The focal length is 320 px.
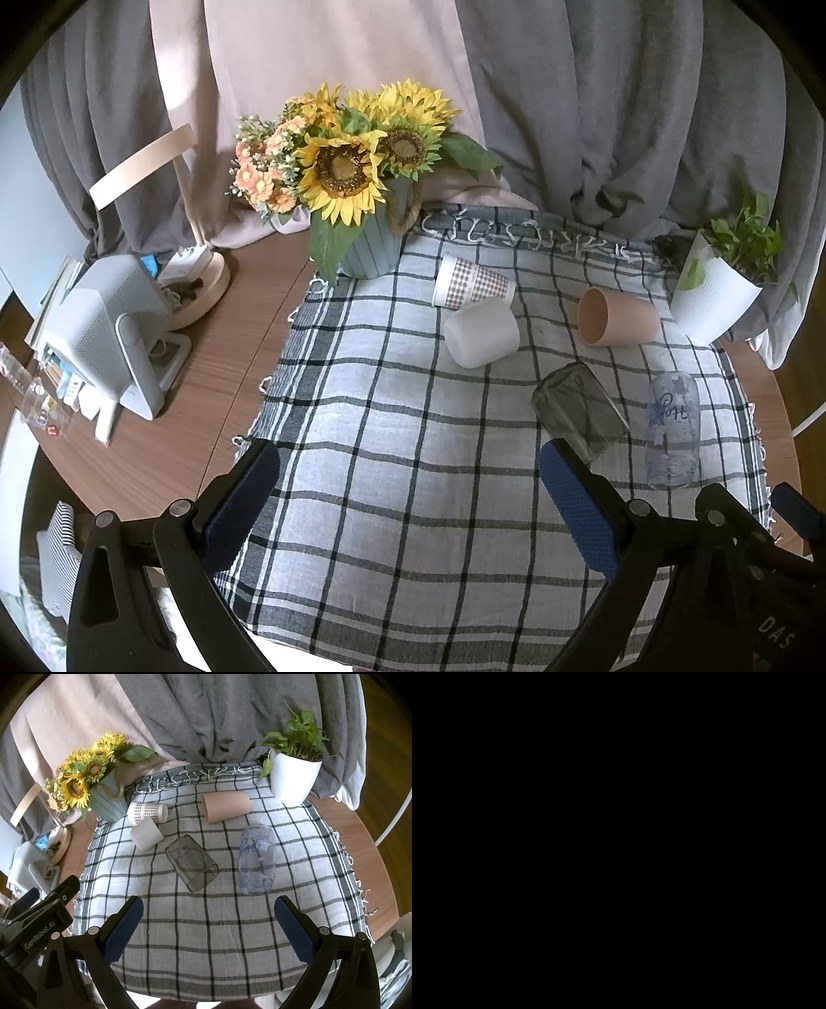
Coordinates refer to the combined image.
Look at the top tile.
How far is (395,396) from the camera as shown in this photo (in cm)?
33.6

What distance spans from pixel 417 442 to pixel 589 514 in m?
0.245

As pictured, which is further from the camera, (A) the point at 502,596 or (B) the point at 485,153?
(B) the point at 485,153

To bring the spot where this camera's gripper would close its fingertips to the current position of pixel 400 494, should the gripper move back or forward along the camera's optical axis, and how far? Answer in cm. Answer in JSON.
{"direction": "forward", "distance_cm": 14.5}

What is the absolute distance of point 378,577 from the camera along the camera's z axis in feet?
0.747

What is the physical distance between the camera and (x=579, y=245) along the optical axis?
0.470 metres

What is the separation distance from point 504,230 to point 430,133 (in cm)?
26.1

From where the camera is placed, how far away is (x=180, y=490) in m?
0.272

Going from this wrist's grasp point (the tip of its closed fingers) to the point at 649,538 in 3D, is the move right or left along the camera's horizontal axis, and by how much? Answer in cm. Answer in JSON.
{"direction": "right", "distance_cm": 5.9}

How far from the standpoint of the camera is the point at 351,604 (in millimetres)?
211

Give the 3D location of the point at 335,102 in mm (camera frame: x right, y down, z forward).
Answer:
(-83, -276, 266)

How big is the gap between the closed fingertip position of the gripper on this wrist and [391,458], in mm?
182

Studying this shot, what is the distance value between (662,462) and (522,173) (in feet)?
1.657

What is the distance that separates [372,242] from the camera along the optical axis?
1.314 feet

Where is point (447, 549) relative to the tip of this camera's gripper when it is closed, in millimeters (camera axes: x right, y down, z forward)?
(34, 141, 112)

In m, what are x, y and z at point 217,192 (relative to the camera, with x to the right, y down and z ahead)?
(-0.388, -0.322, 0.498)

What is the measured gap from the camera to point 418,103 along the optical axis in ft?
0.953

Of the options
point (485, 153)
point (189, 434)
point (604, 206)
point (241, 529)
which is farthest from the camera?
point (604, 206)

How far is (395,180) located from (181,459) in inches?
16.47

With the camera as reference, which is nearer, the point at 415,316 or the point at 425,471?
the point at 425,471

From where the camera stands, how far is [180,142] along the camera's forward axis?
30.1 centimetres

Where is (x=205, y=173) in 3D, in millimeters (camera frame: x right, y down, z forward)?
(-400, -347, 453)

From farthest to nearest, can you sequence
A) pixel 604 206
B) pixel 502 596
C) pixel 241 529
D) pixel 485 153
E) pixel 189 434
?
1. pixel 604 206
2. pixel 485 153
3. pixel 189 434
4. pixel 502 596
5. pixel 241 529

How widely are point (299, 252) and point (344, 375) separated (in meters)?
0.291

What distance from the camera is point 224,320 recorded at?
0.432m

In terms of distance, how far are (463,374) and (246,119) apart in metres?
0.365

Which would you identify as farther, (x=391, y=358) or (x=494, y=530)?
(x=391, y=358)
